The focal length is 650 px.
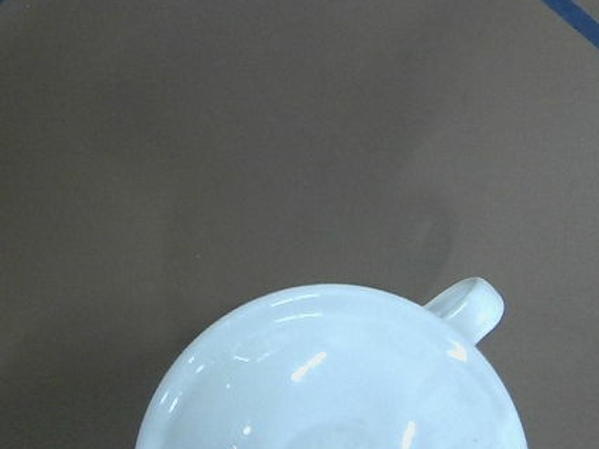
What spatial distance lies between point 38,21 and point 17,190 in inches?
3.24

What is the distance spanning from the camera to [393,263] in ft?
0.98

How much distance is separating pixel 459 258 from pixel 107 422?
17.5cm

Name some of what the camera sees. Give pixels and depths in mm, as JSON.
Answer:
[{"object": "white round lid", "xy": [328, 421], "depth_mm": 183}]

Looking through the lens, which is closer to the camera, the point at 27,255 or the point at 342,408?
the point at 342,408

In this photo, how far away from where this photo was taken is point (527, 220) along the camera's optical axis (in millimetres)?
300

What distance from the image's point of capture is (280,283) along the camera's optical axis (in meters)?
0.30

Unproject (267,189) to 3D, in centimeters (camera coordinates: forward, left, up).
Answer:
(30.2, 1.5, 1.6)

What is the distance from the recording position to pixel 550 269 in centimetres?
29.8

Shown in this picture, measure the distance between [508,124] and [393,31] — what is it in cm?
6.9

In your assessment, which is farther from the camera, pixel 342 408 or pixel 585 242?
pixel 585 242

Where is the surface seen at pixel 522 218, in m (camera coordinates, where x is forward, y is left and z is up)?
(0.300, -0.102, 0.003)

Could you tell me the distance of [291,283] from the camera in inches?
11.77

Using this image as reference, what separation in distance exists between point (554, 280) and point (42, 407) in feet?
0.78

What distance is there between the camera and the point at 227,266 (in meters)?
0.30

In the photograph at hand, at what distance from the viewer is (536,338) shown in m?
0.30

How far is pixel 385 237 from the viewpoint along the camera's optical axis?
30.0cm
